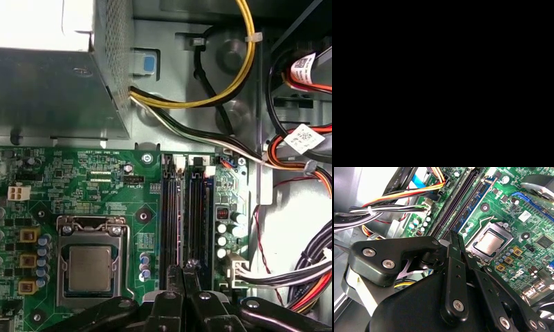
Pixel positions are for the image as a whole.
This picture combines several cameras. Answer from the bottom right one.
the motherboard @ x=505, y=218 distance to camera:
0.19 m
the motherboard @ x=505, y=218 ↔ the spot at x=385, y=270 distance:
0.17 m
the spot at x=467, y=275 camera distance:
0.11 m
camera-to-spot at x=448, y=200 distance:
0.17 m
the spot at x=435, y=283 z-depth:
0.08 m
